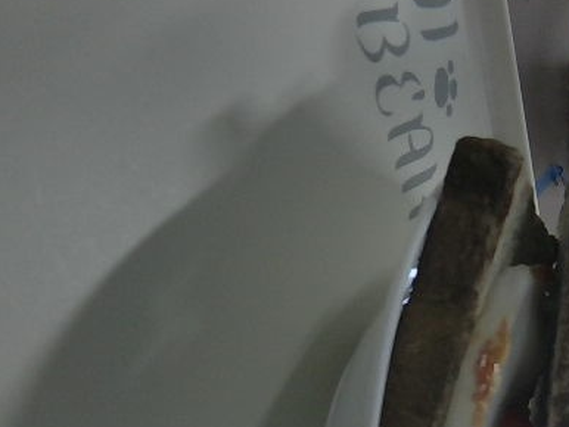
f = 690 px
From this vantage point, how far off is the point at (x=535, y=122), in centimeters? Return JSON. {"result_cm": 32.9}
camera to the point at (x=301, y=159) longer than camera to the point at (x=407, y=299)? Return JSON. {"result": true}
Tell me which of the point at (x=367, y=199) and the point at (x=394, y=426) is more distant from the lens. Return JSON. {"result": "point at (x=367, y=199)"}
